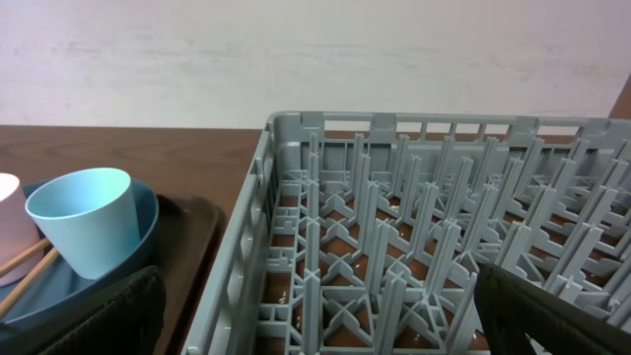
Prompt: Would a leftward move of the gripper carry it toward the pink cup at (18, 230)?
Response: Yes.

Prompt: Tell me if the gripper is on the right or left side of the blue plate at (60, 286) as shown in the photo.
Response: Right.

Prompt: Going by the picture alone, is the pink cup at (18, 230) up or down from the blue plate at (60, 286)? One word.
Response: Up.

